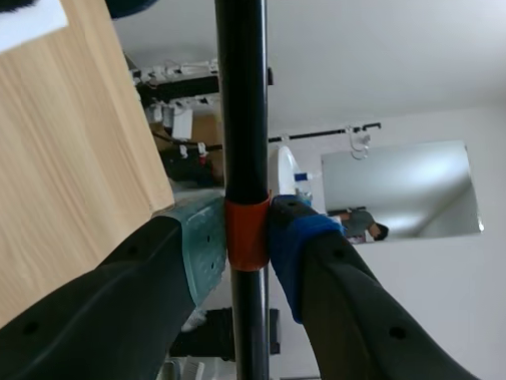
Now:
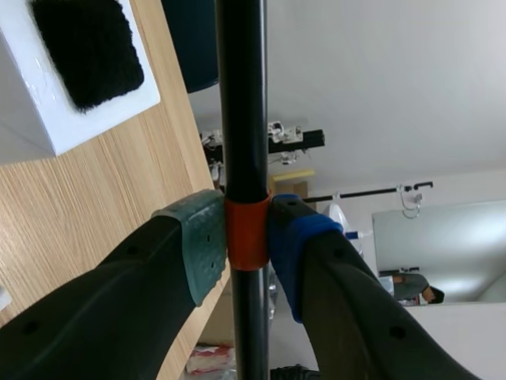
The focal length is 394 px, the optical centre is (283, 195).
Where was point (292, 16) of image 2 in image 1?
out of view
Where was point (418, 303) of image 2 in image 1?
[364, 240]
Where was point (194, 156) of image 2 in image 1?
[124, 96]
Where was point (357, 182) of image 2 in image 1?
[306, 123]
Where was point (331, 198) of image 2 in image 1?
[279, 139]
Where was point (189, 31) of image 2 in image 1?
out of view
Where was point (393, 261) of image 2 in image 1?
[341, 201]
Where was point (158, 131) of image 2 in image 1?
[76, 63]
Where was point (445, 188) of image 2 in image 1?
[392, 129]
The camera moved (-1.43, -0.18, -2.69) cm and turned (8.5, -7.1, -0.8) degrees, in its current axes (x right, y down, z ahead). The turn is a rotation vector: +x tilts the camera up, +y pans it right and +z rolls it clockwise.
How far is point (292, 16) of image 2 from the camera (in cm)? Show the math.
Match in image 1: out of view, so can't triangulate
Estimated depth: about 148.0 cm
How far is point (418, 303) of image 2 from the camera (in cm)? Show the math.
Match in image 1: (364, 240)
Lens distortion: small
With the camera's turn undone = (364, 240) rotated by (-8.5, 7.1, 0.8) degrees = (419, 305)
Shift in y = 305 - 303 = 2 px, too small to triangulate
Estimated depth: about 241.2 cm
